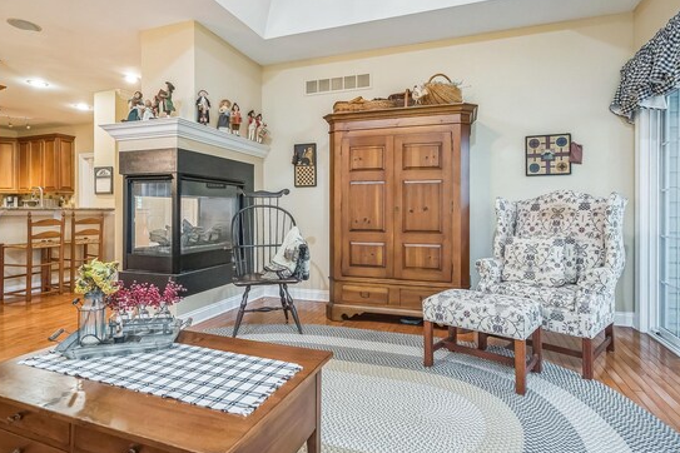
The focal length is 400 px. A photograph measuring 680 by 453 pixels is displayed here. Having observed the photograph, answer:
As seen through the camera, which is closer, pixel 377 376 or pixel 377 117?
pixel 377 376

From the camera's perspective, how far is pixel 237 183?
419 centimetres

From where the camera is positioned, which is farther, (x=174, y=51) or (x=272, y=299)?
(x=272, y=299)

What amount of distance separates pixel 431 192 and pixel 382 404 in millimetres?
1918

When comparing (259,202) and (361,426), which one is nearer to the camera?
(361,426)

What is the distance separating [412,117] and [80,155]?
666 centimetres

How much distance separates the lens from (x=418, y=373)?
241cm

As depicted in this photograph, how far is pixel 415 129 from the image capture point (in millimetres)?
3455

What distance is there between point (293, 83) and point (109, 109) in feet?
9.37

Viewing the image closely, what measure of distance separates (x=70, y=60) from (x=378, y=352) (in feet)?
15.2

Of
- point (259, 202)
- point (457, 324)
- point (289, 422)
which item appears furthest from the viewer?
point (259, 202)

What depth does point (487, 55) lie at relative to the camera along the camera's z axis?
3.76 m

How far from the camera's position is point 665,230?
118 inches

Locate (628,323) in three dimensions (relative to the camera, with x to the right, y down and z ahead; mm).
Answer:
(2467, 830, 3395)

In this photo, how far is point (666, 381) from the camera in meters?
2.26

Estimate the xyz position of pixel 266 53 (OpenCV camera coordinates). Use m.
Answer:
(-0.77, -1.82, 4.24)

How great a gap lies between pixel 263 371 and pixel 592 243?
8.34 feet

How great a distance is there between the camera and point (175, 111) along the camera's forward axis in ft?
11.7

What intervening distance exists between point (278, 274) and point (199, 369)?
74.0 inches

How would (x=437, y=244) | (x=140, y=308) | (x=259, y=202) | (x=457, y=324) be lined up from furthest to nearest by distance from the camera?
(x=259, y=202), (x=437, y=244), (x=457, y=324), (x=140, y=308)

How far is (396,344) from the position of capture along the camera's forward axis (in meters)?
2.95

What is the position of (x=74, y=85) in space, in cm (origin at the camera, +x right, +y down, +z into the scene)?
(-353, -188, 543)

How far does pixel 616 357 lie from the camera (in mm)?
2641
